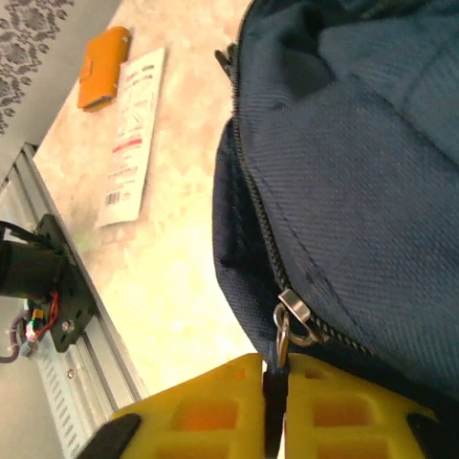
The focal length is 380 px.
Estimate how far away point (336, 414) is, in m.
0.071
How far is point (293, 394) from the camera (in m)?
0.071
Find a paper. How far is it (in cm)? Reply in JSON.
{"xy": [133, 124], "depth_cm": 43.8}
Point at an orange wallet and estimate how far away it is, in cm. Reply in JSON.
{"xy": [104, 67], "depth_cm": 48.9}
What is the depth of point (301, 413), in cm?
6.4
